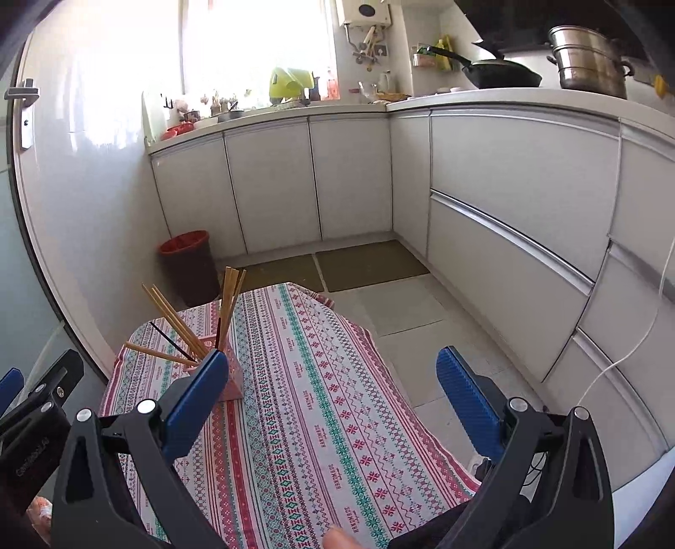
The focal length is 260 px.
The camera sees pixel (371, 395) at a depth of 39.6 centimetres.
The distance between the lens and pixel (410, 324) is 90.4 centimetres.
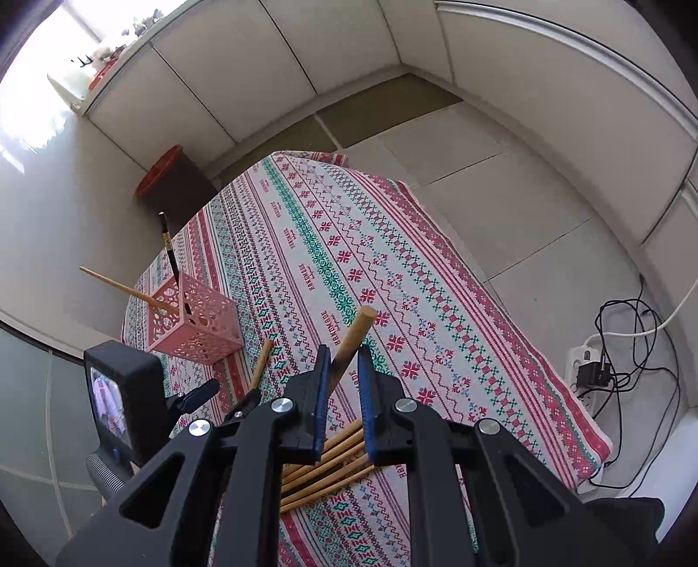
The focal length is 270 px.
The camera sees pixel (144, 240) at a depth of 77.8 centimetres.
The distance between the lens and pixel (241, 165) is 102.7 centimetres.
